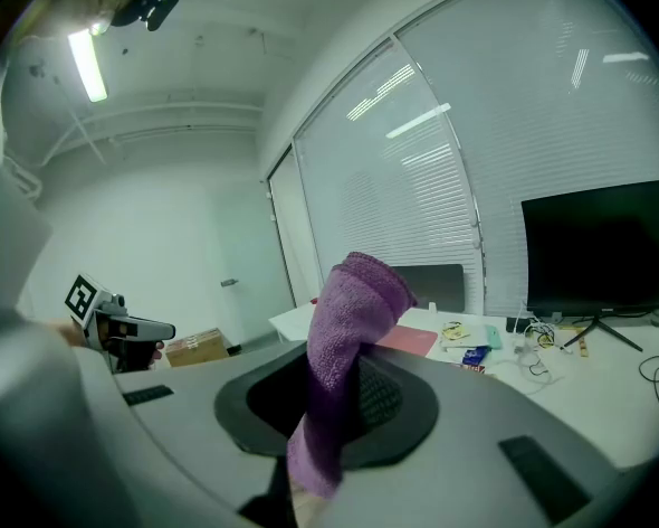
<question>ok so the spot at pixel [257, 157] and the spot at pixel [190, 251], which one is further away from the camera in this shot</question>
<answer>The spot at pixel [257, 157]</answer>
<question>What's the camera depth reading for the spot at pixel [431, 158]?</question>
<answer>0.63 m</answer>
<question>In this picture, how far from the camera is the spot at pixel [481, 274]?</question>
<answer>0.57 m</answer>
<question>distance from camera to the spot at pixel [194, 251]?</question>
<answer>1.86 m</answer>
<question>At what distance from the camera does the spot at pixel [260, 133] appear?</question>
<answer>2.11 m</answer>
<question>Are the camera and the spot at pixel [347, 298] separated by more than 0.05 m? Reply YES or NO.</question>
<answer>YES</answer>
